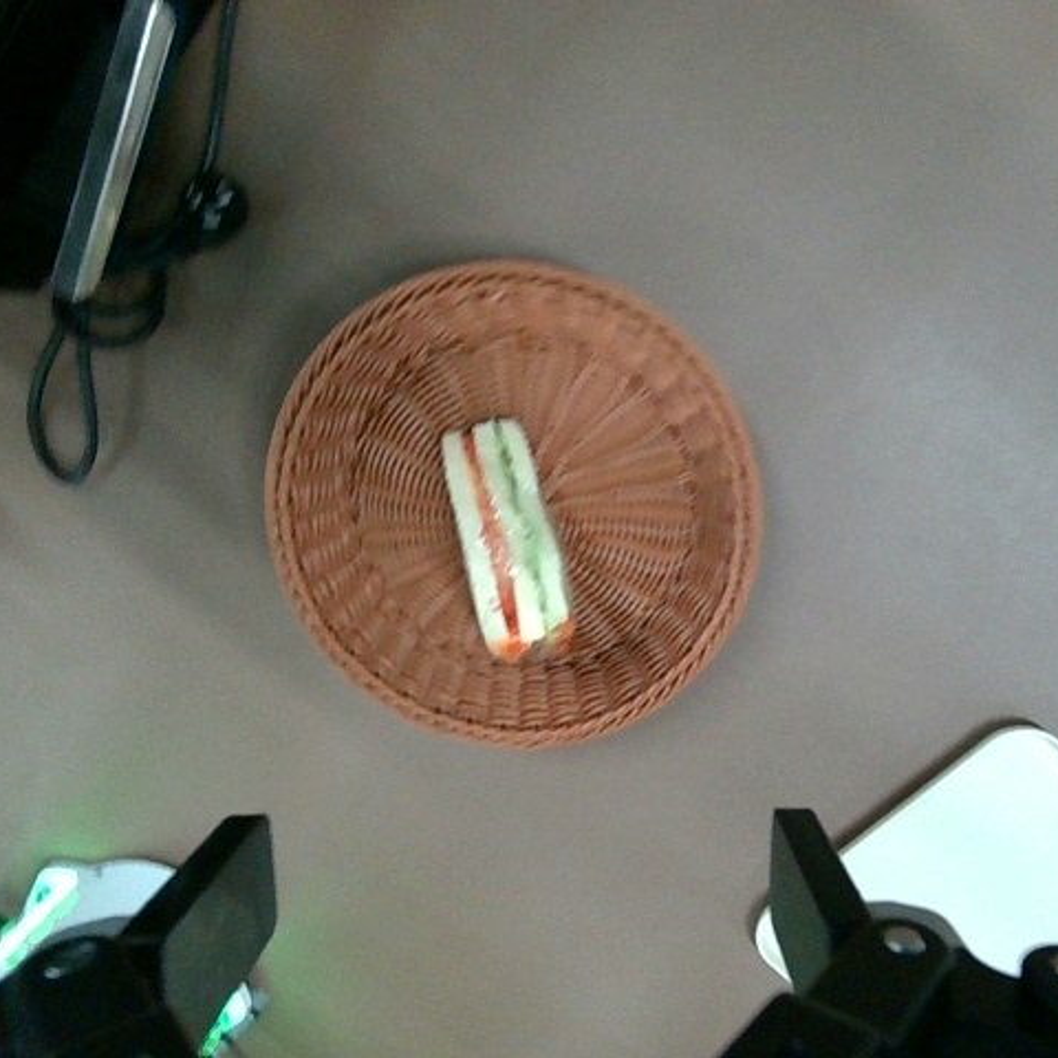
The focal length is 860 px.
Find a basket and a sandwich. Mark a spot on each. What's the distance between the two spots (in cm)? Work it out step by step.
Basket: pixel (695, 419), depth ≈ 50.4 cm
Sandwich: pixel (505, 541), depth ≈ 47.1 cm
Gap across the image ≈ 12.8 cm
Depth gap = 50.4 - 47.1 = 3.3 cm
Straight-line distance = sqrt(gap across the image^2 + depth gap^2) = sqrt(12.8^2 + 3.3^2) = 13.2 cm
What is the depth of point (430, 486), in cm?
53.8
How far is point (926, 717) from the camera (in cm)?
58.1
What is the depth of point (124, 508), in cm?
57.1
